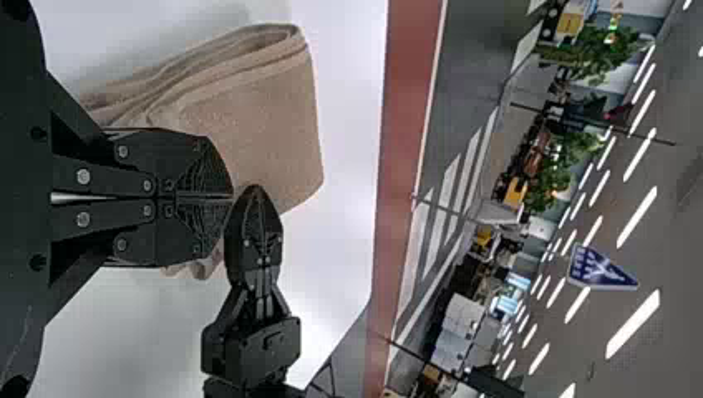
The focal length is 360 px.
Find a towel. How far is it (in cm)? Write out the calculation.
Location: (231, 92)
Edge pixels: (185, 53), (241, 189)
Apparent span = √((241 - 185)² + (189 - 53)²) = 147 px
True span ≈ 12.6 cm
Distance from the camera = focal length × true span / apparent span = 360 × 12.6 / 147 = 30.9 cm
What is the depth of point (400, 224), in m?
4.059
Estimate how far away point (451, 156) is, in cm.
476.4
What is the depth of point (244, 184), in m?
0.343
